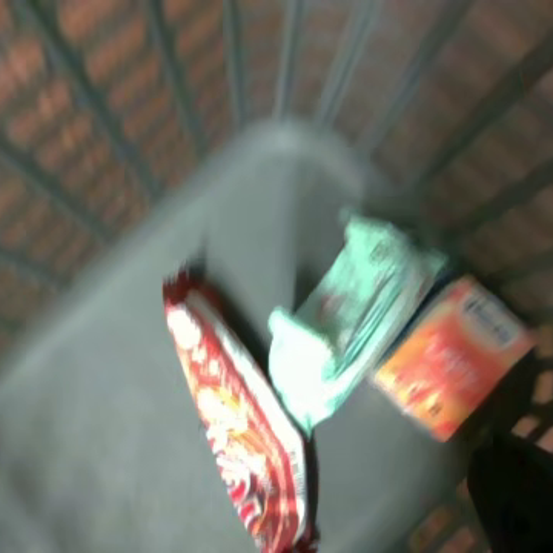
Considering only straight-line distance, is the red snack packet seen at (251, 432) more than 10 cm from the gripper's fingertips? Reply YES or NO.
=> YES
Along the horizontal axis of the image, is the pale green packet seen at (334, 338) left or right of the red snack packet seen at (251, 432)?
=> right
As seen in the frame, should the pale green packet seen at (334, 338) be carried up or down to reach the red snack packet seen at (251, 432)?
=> down
